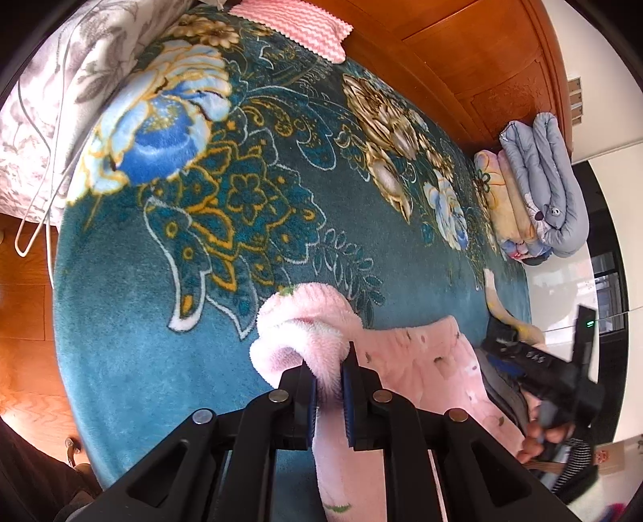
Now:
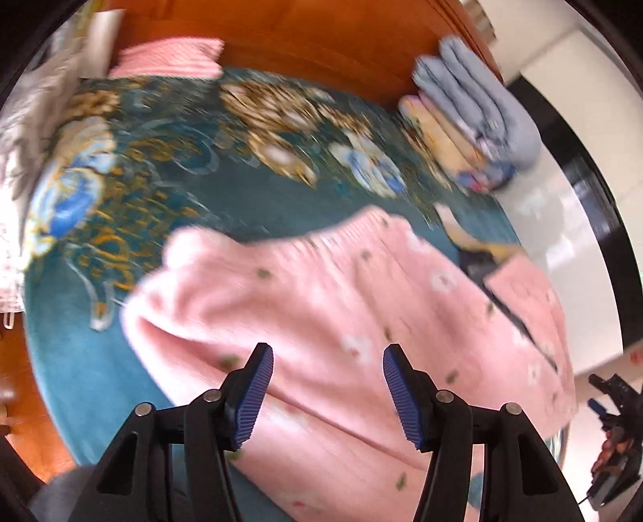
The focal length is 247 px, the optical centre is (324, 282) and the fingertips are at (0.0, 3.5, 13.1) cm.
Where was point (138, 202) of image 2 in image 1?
[253, 177]
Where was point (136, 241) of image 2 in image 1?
[247, 230]
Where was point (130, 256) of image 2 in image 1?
[237, 247]
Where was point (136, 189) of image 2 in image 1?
[249, 157]
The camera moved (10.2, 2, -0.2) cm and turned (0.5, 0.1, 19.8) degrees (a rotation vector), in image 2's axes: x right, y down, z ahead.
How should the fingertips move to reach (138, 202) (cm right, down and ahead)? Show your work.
Same point in image 1: (253, 177)
Lens distortion: too large to triangulate
Estimated depth ~ 18.6 cm
Right of the camera ~ -18.7 cm
Down from the camera ~ -8.0 cm
Offset = (right, down, depth) - fingertips = (-18.7, -8.0, 18.6) - (0.0, 3.5, 13.1) = (-18.7, -11.5, 5.5) cm
Would closing now pinch that exact spot? no
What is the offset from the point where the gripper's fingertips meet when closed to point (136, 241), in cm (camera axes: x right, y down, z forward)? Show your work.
Same point in image 1: (247, 230)
Lens distortion: too large to triangulate
Estimated depth ~ 17.4 cm
Right of the camera ~ -17.0 cm
Down from the camera ~ -3.6 cm
Offset = (right, down, depth) - fingertips = (-17.0, -3.6, 17.4) - (0.0, 3.5, 13.1) = (-17.0, -7.1, 4.3) cm
Would closing now pinch that exact spot? no
